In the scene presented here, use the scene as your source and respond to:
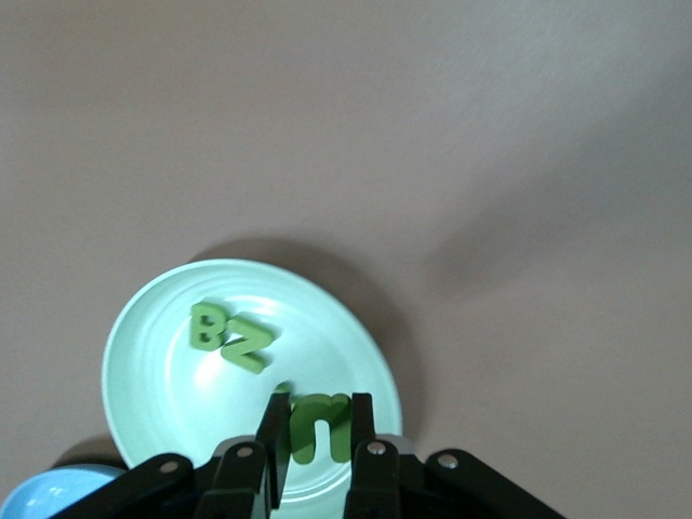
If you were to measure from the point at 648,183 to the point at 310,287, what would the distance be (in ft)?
0.61

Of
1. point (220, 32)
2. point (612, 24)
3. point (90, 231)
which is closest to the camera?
point (612, 24)

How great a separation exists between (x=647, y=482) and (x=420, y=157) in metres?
0.23

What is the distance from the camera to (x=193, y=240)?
27.2 cm

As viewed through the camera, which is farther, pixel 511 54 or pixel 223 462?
pixel 511 54

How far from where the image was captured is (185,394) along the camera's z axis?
0.29 meters

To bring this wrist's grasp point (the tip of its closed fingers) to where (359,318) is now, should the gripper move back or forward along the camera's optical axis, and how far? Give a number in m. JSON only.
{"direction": "forward", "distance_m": 0.097}

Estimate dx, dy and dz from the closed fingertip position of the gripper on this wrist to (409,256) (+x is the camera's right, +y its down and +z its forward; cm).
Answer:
(4.7, -6.2, 8.3)

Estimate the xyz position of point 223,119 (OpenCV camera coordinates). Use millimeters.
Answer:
(-75, -86, 251)

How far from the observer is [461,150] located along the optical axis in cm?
22.9

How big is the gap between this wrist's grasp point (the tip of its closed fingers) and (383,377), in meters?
0.08

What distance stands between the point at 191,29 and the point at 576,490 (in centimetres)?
36.2

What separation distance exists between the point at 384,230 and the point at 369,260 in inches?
0.78

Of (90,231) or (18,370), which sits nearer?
(90,231)

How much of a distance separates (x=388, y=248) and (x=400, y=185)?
3.7 cm

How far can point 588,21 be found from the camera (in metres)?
0.20

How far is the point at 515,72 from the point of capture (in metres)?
0.22

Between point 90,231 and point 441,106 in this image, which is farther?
point 90,231

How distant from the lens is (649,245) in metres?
0.22

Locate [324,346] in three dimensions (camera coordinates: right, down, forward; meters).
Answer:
(-0.015, 0.053, 0.262)

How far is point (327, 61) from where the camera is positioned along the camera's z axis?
0.764 feet

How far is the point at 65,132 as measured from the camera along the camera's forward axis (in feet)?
0.90

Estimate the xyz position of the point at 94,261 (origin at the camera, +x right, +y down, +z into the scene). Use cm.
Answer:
(-17.7, 0.0, 29.0)

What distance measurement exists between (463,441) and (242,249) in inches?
7.30

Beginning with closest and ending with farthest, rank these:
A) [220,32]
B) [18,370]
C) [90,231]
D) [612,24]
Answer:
[612,24], [220,32], [90,231], [18,370]

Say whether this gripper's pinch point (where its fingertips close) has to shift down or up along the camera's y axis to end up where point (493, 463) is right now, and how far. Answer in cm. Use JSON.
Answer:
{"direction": "down", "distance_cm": 6.8}

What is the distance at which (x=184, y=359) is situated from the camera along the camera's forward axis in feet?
0.94
